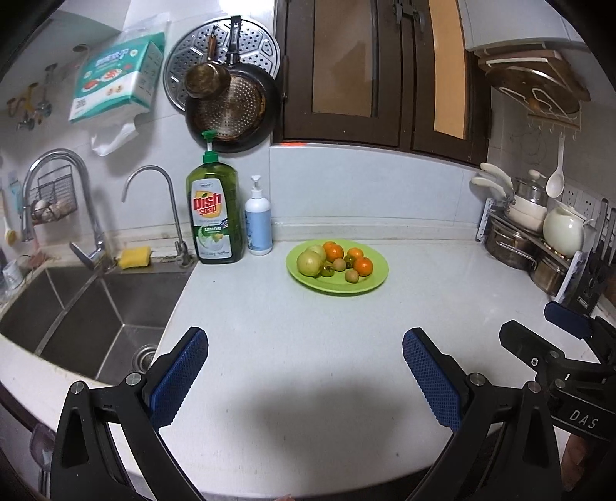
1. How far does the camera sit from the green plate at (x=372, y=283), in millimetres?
The depth is 442 mm.
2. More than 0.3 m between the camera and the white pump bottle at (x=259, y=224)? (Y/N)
Y
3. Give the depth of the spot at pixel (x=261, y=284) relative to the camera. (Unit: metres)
Maybe 0.463 m.
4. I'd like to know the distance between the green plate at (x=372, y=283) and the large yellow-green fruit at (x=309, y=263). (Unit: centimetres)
The distance is about 12.7 cm.
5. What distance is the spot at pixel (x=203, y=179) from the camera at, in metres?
That's 0.419 m.
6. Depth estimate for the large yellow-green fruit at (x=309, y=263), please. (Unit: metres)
About 0.448 m from the camera.
